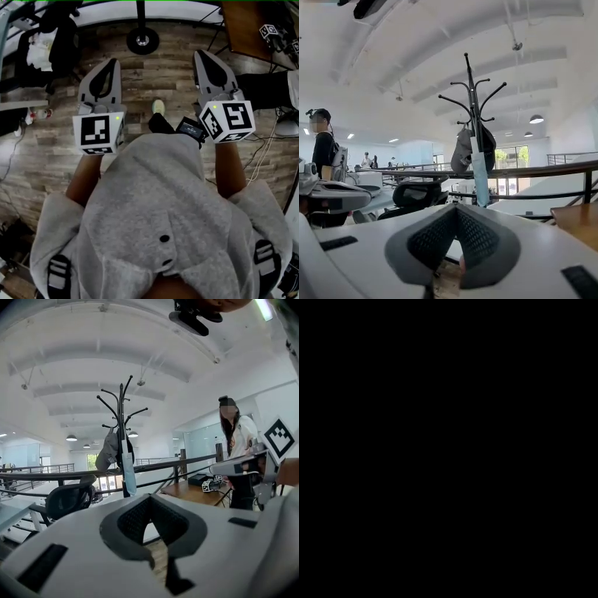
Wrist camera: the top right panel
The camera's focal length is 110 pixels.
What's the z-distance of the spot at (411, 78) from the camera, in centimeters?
Looks like 297.9cm.
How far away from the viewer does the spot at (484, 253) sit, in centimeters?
Roughly 5.9cm.
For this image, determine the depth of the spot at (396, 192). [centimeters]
About 50.7cm.
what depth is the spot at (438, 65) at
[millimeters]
It's roughly 2696mm from the lens.
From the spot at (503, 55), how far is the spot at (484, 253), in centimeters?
About 372.5cm, straight-line.
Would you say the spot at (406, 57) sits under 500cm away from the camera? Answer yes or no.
Yes
